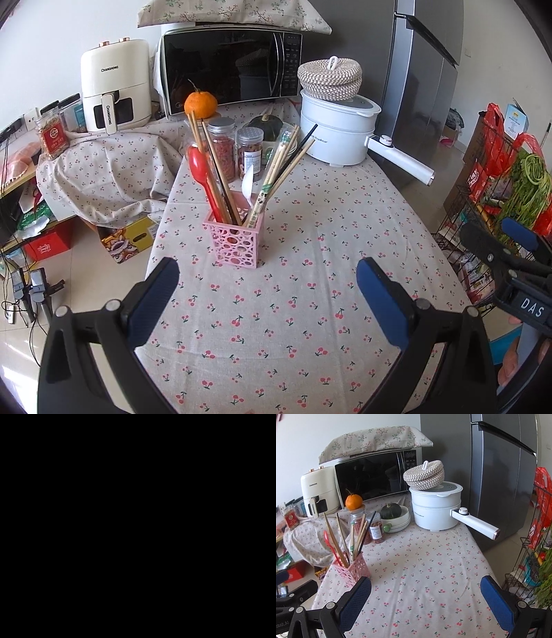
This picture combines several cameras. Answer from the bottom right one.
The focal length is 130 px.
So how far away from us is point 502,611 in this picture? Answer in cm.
5.7 centimeters
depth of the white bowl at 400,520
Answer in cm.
56.0 centimeters
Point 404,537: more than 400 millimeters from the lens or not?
yes
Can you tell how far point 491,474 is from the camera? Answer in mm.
528 millimeters
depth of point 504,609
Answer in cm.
5.5 centimeters
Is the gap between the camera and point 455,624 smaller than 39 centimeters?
yes
